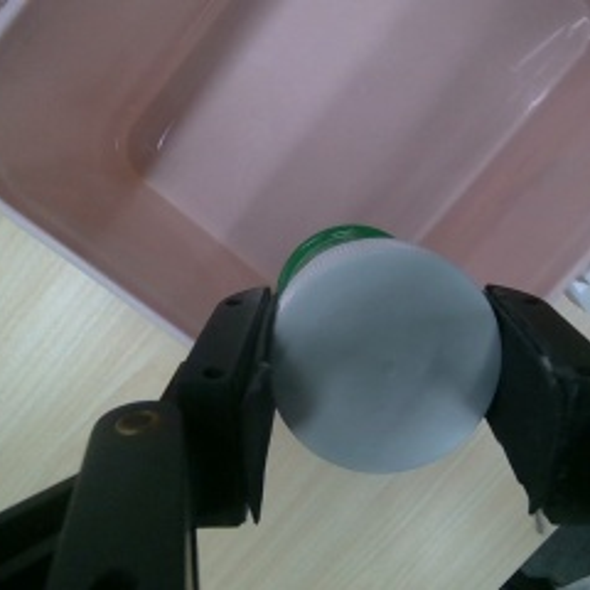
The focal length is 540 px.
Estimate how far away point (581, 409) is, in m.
0.073
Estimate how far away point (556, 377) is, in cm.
7.5
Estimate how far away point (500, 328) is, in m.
0.094
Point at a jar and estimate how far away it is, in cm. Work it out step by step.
Pixel: (379, 355)
Opposite edges: (371, 473), (399, 241)
Apparent size = √((399 - 371)² + (473 - 241)²) = 234 px
Actual size ≈ 4.1 cm
Distance from the camera = focal length · actual size / apparent size = 540 · 4.1 / 234 = 9.5 cm
